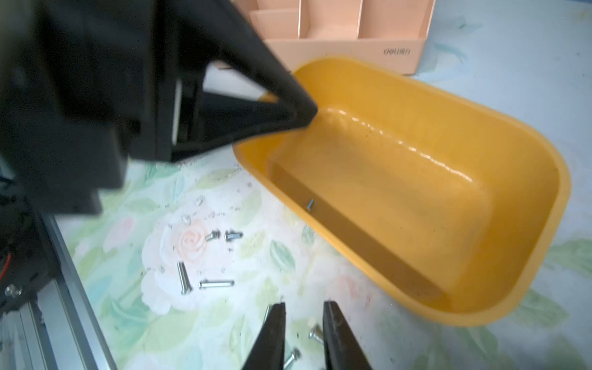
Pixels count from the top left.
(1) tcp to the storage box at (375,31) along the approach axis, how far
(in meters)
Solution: Roughly 0.320 m.
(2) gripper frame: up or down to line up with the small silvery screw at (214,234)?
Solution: Go down.
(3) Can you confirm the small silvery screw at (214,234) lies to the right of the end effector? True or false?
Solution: False
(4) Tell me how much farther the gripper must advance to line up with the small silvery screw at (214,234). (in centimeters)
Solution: 12.2 cm along the approach axis.
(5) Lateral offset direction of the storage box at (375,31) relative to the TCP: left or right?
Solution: It's right for the storage box at (375,31).
